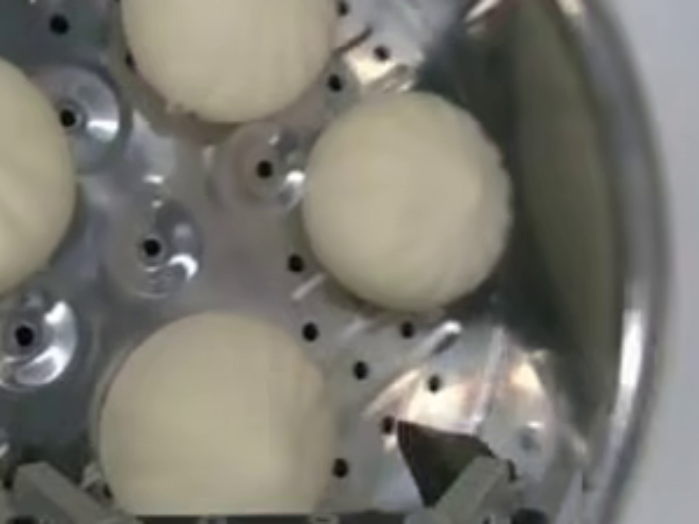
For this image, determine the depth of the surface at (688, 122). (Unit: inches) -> around 20 in
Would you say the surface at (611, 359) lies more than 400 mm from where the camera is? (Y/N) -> N
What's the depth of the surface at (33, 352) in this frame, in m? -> around 0.23 m
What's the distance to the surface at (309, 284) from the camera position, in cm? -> around 28 cm
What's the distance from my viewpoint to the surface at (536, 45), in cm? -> around 28 cm
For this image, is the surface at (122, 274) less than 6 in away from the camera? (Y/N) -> N
